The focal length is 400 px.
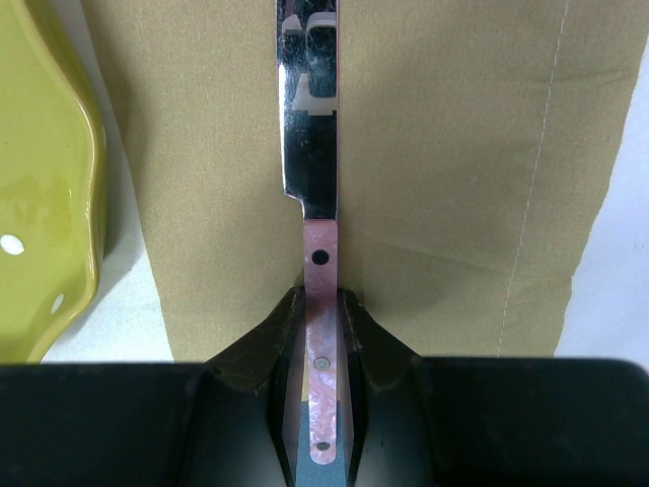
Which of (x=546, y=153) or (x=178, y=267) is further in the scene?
(x=178, y=267)

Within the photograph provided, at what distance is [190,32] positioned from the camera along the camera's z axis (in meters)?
0.11

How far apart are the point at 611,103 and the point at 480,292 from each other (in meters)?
0.07

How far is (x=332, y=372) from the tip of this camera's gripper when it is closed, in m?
0.03

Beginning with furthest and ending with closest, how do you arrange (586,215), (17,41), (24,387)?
(586,215) → (17,41) → (24,387)

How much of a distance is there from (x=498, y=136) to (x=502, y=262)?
0.143 feet

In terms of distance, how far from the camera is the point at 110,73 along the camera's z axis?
0.376 feet

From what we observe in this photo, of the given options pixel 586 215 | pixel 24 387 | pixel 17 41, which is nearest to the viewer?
pixel 24 387

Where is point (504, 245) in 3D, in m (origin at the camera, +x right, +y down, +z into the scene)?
(0.062, 0.001, 0.134)

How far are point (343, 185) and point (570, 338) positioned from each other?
0.11 m

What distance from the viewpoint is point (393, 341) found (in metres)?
0.09

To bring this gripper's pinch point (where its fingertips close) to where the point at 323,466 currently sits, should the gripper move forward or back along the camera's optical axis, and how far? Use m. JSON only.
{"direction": "forward", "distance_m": 0.033}

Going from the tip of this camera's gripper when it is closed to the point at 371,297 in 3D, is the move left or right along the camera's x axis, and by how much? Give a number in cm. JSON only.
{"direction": "right", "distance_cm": 1.8}

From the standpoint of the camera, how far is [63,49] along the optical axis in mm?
103

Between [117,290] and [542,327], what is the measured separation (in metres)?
0.16

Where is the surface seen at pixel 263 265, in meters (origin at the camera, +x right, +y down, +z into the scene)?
(-0.020, 0.008, 0.140)

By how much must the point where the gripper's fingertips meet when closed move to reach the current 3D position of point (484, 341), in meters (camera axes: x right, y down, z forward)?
(0.062, 0.017, 0.002)

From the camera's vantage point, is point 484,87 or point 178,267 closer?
point 484,87

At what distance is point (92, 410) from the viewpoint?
31 mm

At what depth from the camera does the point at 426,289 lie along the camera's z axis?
14.2cm

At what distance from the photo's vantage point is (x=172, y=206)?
132 mm

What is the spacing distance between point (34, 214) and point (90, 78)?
0.161ft

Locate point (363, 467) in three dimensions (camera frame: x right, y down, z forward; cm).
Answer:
(0.8, 4.0, 7.1)

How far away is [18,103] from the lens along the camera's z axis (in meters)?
0.11

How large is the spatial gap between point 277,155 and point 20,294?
4.25 inches

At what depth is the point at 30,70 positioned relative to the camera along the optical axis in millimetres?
110
